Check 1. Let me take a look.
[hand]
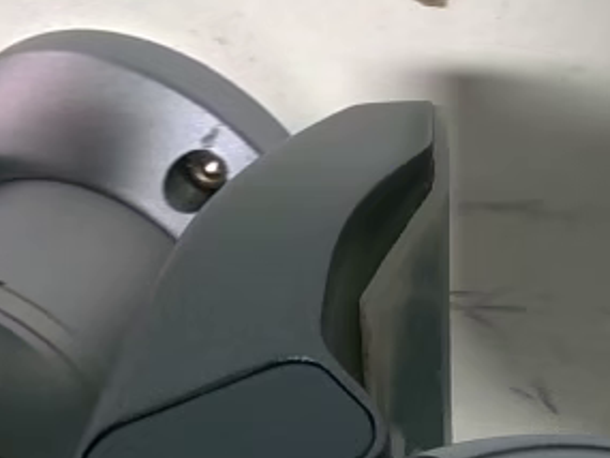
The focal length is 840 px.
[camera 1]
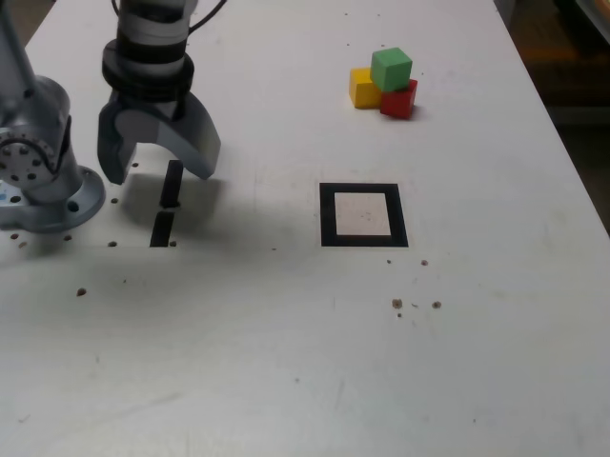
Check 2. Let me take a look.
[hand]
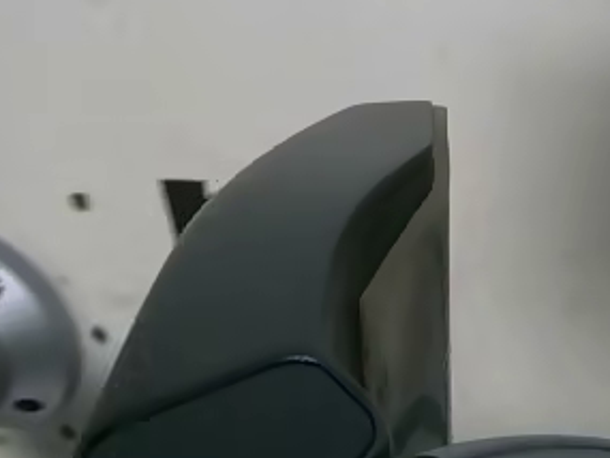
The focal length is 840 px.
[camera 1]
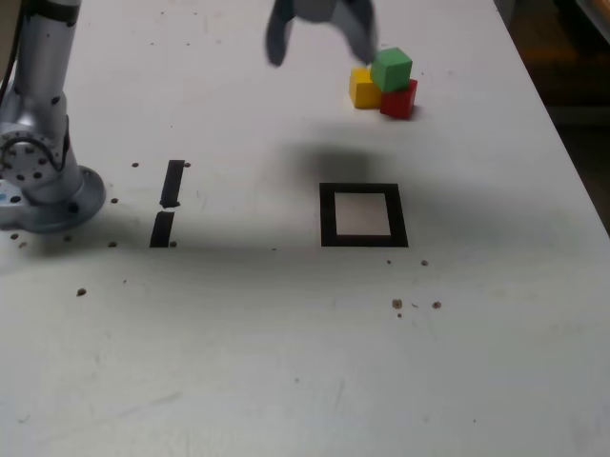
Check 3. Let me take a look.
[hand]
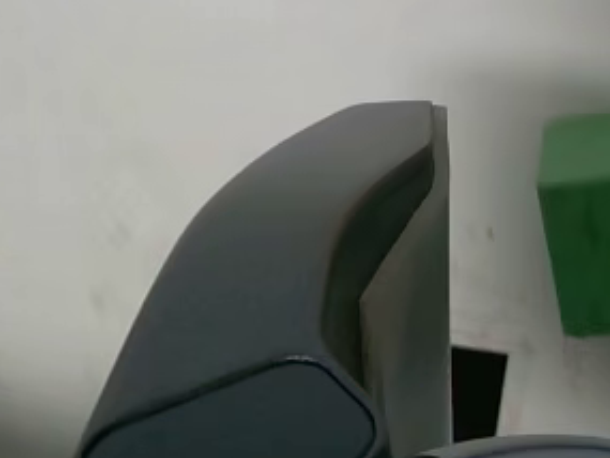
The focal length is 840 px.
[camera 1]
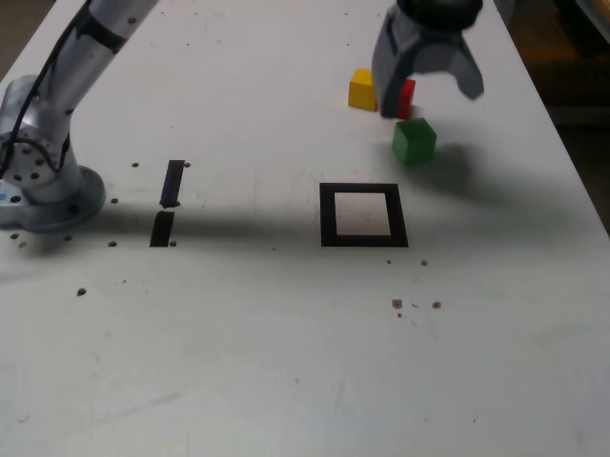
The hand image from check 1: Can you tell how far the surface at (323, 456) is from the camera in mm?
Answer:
~67 millimeters
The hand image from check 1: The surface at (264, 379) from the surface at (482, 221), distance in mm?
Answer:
~101 millimeters
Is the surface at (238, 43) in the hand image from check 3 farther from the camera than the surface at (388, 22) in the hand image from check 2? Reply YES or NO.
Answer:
NO
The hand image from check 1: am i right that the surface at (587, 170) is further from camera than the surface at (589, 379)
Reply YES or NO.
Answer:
NO
